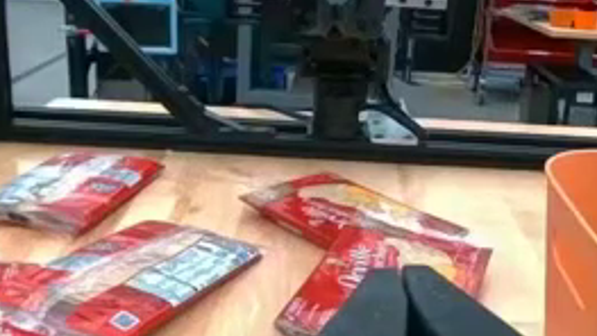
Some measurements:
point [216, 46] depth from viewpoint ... 290.2 cm
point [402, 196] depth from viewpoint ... 66.5 cm
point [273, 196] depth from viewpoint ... 61.7 cm
